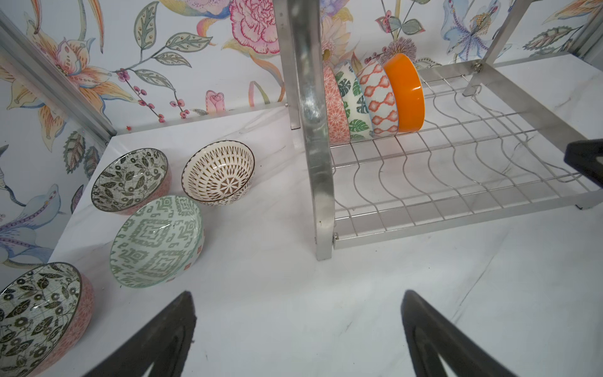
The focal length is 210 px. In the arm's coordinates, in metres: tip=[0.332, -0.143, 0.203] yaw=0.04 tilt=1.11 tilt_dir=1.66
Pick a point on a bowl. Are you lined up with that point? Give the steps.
Bowl: pixel (47, 303)
Going straight down, the gripper lands at: (311, 334)
Gap right in the image ≈ -0.346 m
Gap up in the image ≈ 0.035 m
Image right, in the arm's axes = (cos(yaw), sin(yaw)) = (cos(0.04), sin(0.04)) = (0.999, 0.040)
Image up, in the arm's axes = (-sin(yaw), cos(yaw)) = (-0.040, 0.999)
Move = gap right * image right + gap up * image up = -0.346 * (0.999, 0.040) + 0.035 * (-0.040, 0.999) = (-0.347, 0.021) m
Goal = tip + move = (0.332, -0.143) + (-0.347, 0.021) = (-0.015, -0.122) m
Distance to move = sqrt((-0.347)^2 + 0.021^2) = 0.348 m
Lined up (within 0.02 m)? 0.348 >= 0.02, so no
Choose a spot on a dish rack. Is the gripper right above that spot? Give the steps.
Dish rack: pixel (480, 166)
Going straight down, the gripper lands at: (311, 334)
Gap right in the image ≈ 0.294 m
Gap up in the image ≈ 0.213 m
Image right, in the arm's axes = (cos(yaw), sin(yaw)) = (cos(0.04), sin(0.04)) = (0.999, 0.040)
Image up, in the arm's axes = (-sin(yaw), cos(yaw)) = (-0.040, 0.999)
Move = gap right * image right + gap up * image up = 0.294 * (0.999, 0.040) + 0.213 * (-0.040, 0.999) = (0.285, 0.225) m
Goal = tip + move = (0.332, -0.143) + (0.285, 0.225) = (0.617, 0.082) m
Distance to move = sqrt(0.285^2 + 0.225^2) = 0.363 m
Lined up (within 0.02 m)? 0.363 >= 0.02, so no
